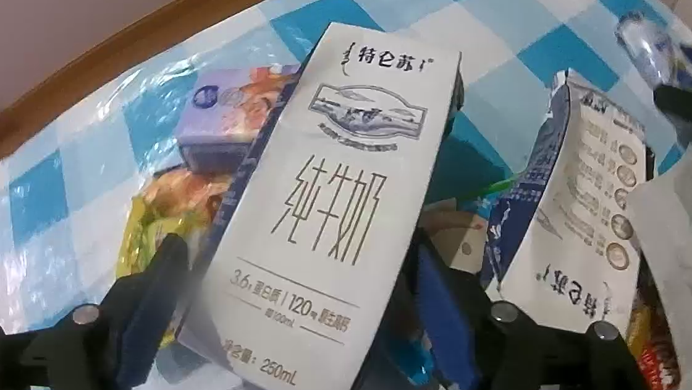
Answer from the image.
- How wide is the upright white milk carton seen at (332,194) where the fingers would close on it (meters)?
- 0.056 meters.
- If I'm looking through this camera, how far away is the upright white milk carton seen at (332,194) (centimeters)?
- 11.1 centimeters.
